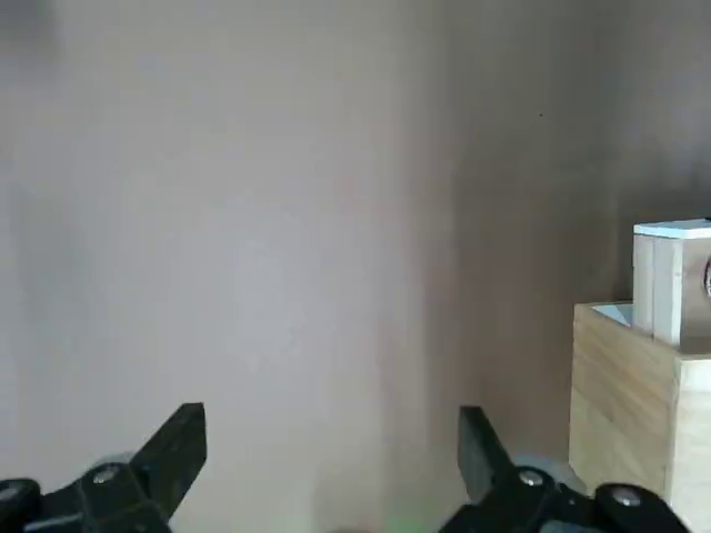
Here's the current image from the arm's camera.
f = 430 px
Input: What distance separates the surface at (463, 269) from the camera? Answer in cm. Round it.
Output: 60
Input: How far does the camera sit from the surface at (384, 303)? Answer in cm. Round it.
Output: 61
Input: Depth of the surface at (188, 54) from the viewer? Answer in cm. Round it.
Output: 55
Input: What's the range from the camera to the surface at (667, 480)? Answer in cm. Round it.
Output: 44
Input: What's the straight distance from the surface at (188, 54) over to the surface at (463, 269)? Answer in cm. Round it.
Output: 46
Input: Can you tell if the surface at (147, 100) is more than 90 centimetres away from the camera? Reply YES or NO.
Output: NO
